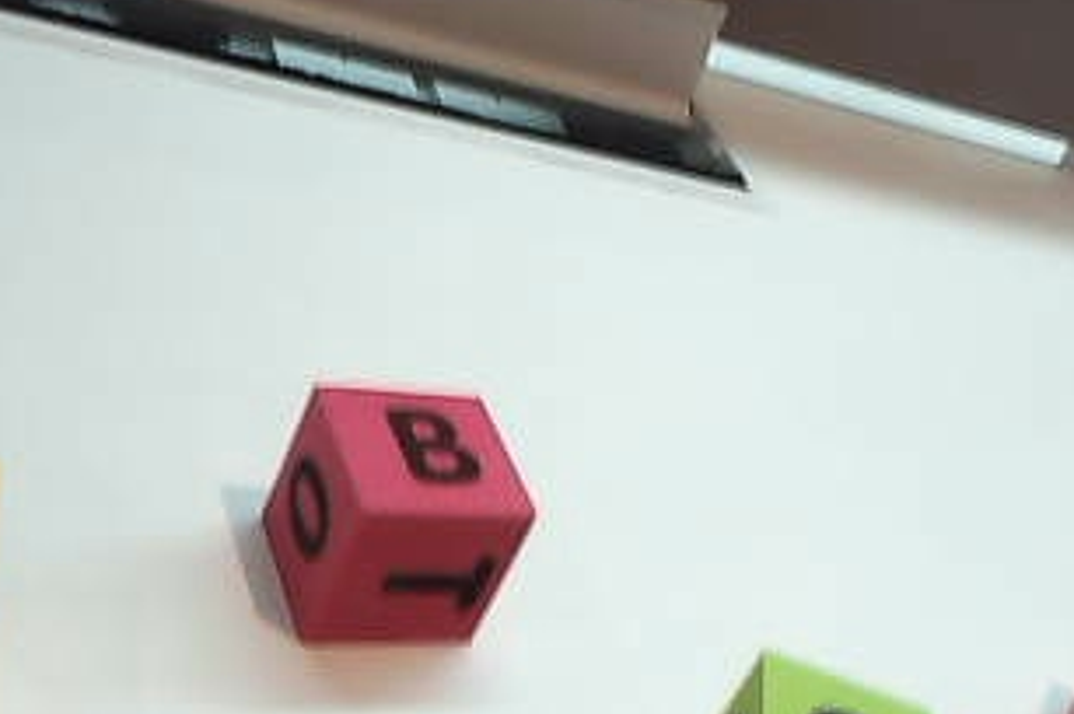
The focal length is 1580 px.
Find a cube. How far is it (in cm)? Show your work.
Location: (397, 516)
Edge pixels: (398, 393), (398, 638)
Apparent size = 638 - 393 = 245 px
Actual size ≈ 6.6 cm
Distance = focal length · actual size / apparent size = 1580 · 6.6 / 245 = 42.6 cm
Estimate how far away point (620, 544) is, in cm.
51.5
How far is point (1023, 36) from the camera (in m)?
0.95
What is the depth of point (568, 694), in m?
0.45
